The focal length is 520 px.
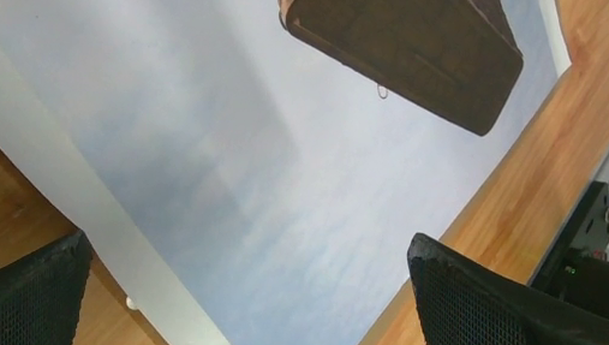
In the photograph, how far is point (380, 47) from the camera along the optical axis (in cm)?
22.9

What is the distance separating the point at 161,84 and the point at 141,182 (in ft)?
0.102

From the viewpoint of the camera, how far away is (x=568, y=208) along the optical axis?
435 mm

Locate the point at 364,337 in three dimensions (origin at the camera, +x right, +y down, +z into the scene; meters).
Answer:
(0.029, 0.083, 0.264)

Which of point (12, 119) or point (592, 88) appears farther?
point (592, 88)

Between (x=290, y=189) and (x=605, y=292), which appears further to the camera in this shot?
(x=605, y=292)

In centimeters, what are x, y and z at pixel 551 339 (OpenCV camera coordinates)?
(3.7, 2.5, 8.2)

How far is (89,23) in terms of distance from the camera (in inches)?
5.50

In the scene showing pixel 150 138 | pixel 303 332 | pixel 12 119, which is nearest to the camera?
pixel 12 119

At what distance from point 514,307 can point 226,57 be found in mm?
119

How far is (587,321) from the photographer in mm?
91

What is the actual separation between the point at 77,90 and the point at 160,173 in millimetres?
37

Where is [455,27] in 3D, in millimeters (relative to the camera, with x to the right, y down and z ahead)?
(75, -72, 267)

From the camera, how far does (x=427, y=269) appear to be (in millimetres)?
138

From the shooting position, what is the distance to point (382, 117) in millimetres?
239

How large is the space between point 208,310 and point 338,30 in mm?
120

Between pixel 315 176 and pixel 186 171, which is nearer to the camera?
pixel 186 171

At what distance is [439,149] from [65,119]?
19.3cm

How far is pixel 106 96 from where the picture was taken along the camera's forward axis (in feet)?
0.482

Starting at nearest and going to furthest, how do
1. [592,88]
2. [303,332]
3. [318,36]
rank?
[318,36], [303,332], [592,88]

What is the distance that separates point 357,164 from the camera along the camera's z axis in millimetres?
232

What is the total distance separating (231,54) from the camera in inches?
6.90
